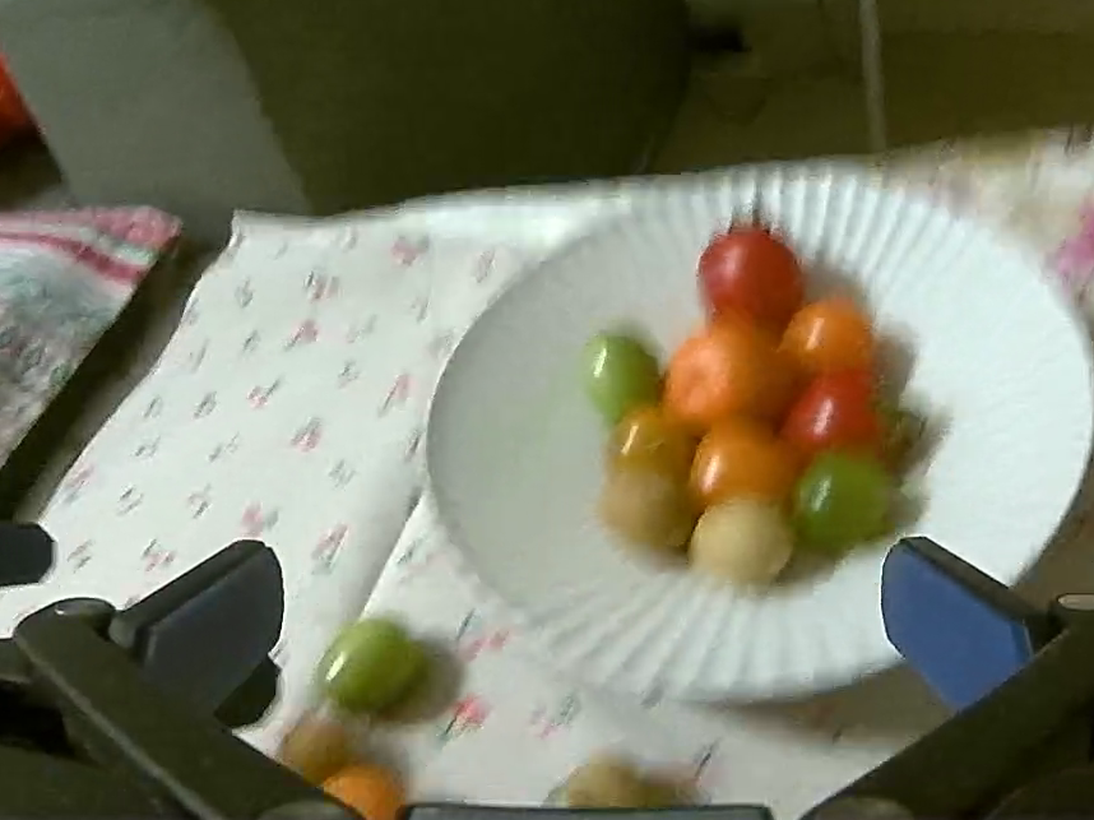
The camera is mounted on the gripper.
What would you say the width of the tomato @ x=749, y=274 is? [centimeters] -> Roughly 3.6 centimeters
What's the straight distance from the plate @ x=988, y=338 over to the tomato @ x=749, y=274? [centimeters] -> Roughly 8.4 centimeters
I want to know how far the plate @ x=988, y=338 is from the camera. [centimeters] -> Roughly 29.1 centimeters
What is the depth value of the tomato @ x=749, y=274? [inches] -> Roughly 12.4 inches
